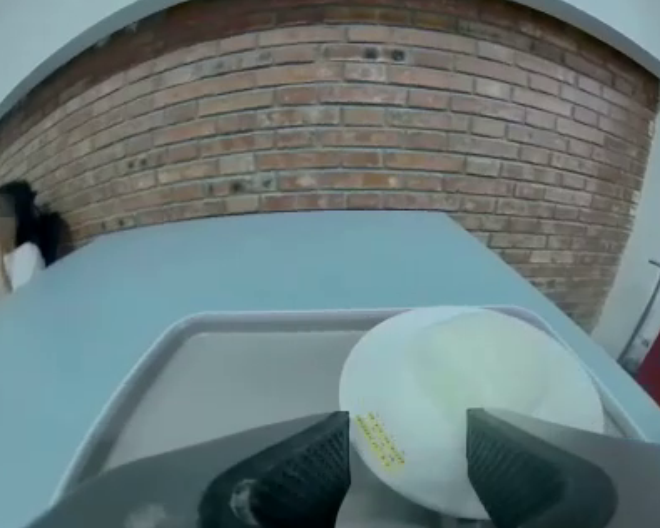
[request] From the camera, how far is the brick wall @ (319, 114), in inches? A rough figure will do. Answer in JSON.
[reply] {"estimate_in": 27}
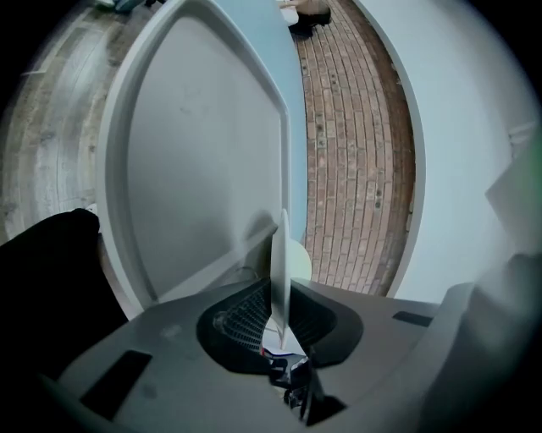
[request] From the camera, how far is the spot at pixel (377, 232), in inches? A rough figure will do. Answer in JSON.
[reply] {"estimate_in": 27}
